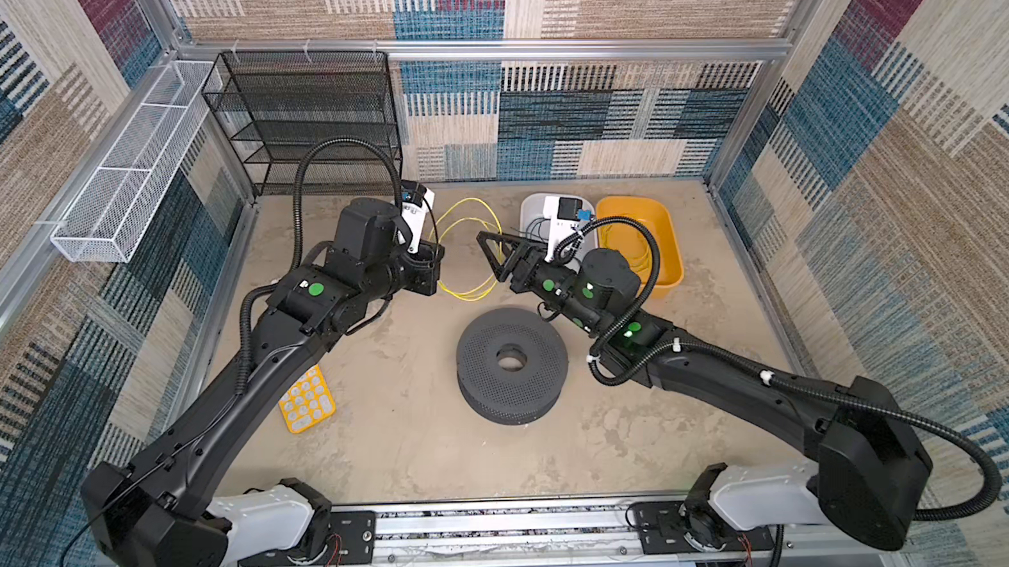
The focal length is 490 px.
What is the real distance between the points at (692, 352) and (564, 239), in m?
0.21
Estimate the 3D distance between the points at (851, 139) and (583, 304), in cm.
62.1
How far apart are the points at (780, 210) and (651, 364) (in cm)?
68.9
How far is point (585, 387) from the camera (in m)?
0.90
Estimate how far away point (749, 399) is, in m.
0.49
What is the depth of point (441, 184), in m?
1.27
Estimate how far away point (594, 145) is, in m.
1.22
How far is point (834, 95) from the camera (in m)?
0.88
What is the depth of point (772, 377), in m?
0.49
